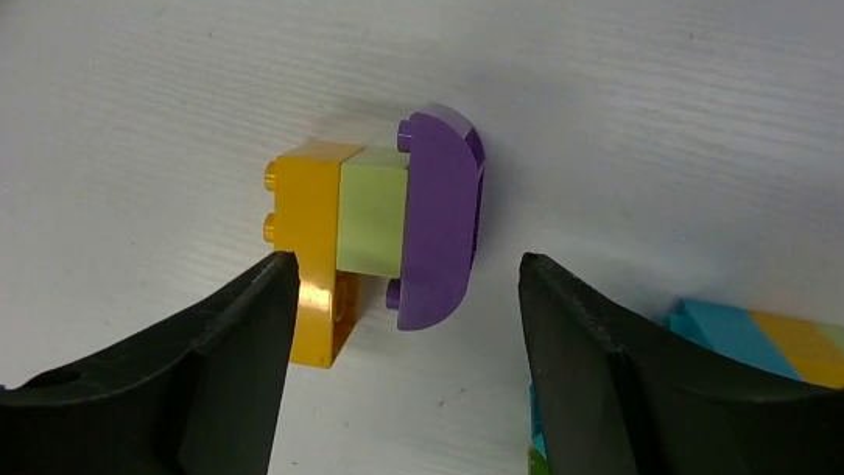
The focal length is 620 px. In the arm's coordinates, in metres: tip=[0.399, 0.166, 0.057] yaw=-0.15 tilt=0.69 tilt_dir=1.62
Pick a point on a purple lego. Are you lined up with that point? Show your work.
Purple lego: at (447, 159)
Where the gripper would land, going straight down: (420, 239)
Offset right in the picture ≈ 0.008 m
Offset up in the picture ≈ 0.022 m
Picture right, in the arm's axes = (cos(yaw), sin(yaw)) = (cos(-0.15), sin(-0.15)) = (0.989, -0.149)
Picture up, in the arm's axes = (-sin(yaw), cos(yaw)) = (0.149, 0.989)
Move = offset right · picture right + offset up · picture up = 0.008 · (0.989, -0.149) + 0.022 · (0.149, 0.989) = (0.011, 0.021) m
New position = tip + move = (0.399, 0.166) + (0.011, 0.021) = (0.410, 0.187) m
Length of the move = √(0.011² + 0.021²) = 0.024 m
Lined up (within 0.02 m)? 0.024 ≥ 0.02, so no
